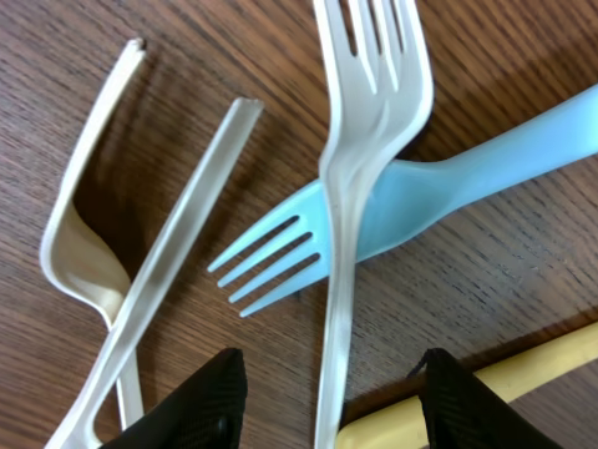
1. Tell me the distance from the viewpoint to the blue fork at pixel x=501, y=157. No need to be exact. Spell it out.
Eighty-nine millimetres.
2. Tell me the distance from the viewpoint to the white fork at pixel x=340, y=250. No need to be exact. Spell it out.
Ninety-eight millimetres.
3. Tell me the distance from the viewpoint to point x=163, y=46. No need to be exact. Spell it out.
Eighty-eight millimetres.
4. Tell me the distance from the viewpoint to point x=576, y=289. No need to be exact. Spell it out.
One hundred fourteen millimetres.
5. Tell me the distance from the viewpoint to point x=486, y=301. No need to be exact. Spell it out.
One hundred fifteen millimetres.
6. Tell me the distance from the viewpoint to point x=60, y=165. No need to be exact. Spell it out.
Ninety-nine millimetres.
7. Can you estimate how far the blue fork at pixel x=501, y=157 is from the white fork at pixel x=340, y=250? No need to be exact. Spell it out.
Forty-three millimetres.
